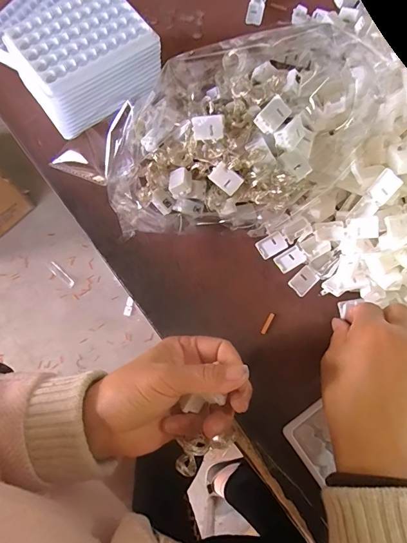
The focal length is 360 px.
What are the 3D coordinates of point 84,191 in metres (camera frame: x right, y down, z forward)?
(-0.126, -0.084, 0.385)

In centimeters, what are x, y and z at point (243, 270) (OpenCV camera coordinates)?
(4.0, -0.1, 36.4)

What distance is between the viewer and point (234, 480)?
0.72m

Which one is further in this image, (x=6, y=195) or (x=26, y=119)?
(x=6, y=195)

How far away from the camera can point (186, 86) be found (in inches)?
15.77

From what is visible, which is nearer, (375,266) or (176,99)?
(375,266)

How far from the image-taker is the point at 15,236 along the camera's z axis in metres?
1.13

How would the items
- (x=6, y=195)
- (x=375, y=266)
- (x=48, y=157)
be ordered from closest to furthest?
(x=375, y=266) → (x=48, y=157) → (x=6, y=195)

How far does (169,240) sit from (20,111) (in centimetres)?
23.7

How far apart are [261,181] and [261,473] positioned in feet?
0.83

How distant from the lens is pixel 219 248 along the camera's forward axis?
0.37m

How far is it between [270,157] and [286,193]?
0.03m

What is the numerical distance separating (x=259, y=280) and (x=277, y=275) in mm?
18

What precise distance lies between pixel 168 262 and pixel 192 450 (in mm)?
176

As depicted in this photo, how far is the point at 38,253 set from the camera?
1122 millimetres

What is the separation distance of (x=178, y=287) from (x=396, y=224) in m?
0.21

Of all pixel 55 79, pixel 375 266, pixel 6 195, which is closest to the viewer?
pixel 375 266

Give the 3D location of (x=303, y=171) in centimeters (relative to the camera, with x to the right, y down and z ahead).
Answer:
(8.6, -8.5, 31.0)

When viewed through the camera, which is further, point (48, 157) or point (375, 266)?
point (48, 157)

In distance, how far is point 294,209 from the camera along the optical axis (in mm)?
360

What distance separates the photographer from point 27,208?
1.13 m

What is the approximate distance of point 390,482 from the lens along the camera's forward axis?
222mm

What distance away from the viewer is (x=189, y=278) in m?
0.36
